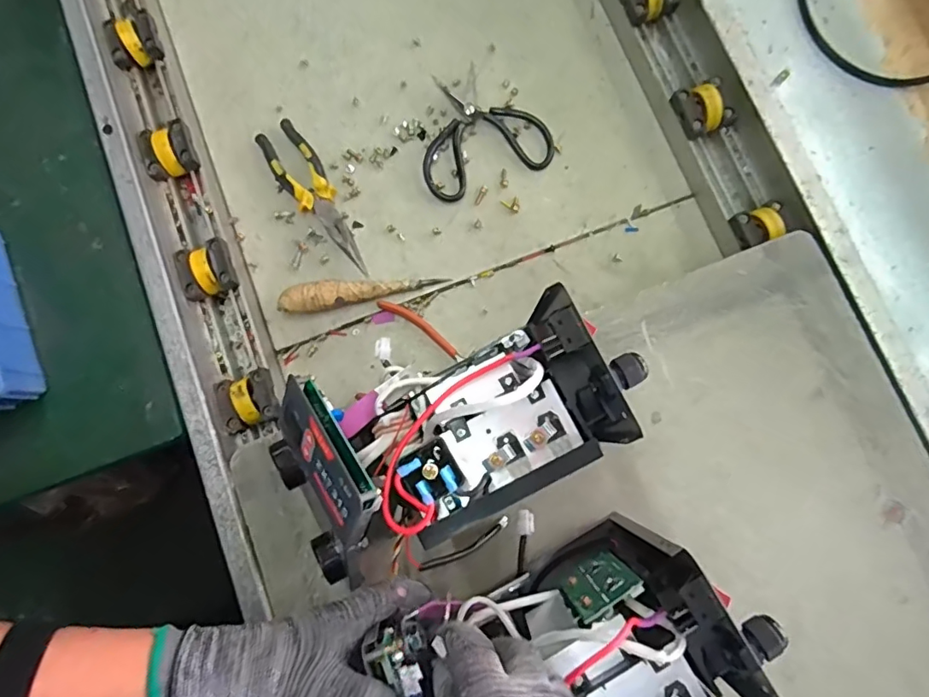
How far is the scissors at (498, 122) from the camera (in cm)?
61.8
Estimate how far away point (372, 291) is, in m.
0.568
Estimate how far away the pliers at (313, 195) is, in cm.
60.4
